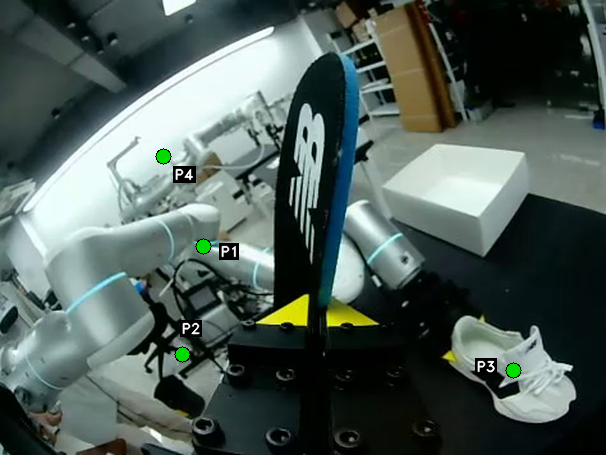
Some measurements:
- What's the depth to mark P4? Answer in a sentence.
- It's 411.7 cm away.
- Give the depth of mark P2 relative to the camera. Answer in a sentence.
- That's 203.8 cm.
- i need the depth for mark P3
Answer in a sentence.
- It's 27.7 cm away.
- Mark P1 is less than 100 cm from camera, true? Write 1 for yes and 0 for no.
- 1
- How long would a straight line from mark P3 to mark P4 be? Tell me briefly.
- Roughly 492.2 cm.
